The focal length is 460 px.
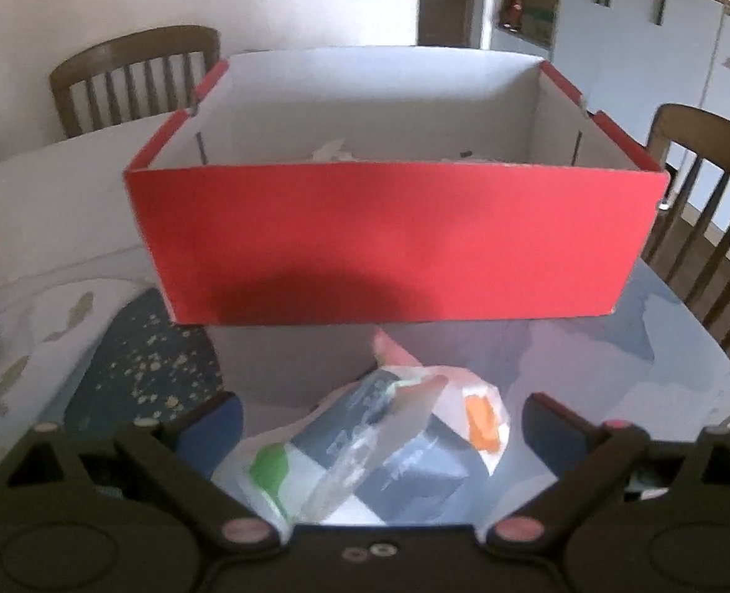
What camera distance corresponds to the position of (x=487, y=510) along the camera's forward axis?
18.9 centimetres

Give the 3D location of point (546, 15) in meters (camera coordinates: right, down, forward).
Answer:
(1.007, -1.589, 2.112)

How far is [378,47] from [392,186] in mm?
213

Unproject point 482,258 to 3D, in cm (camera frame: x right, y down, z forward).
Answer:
(6.1, -2.0, 23.6)

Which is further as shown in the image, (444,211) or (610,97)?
(610,97)

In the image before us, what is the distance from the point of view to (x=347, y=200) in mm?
208

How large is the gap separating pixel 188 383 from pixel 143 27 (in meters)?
1.11

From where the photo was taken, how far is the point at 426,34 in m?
2.72

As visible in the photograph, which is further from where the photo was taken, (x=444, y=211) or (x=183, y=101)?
(x=183, y=101)

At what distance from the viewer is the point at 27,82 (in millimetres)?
887

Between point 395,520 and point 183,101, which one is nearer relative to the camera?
point 395,520

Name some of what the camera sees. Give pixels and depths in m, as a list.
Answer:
- plastic-wrapped packet [383,449]: 0.162 m
- red box [396,242]: 0.228 m

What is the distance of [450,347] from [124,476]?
205mm

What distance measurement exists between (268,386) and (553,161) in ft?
0.92

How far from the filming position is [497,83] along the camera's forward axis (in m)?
0.36

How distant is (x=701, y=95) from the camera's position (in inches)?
54.47

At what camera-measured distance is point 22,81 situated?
87.8 cm

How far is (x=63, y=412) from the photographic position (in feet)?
0.73
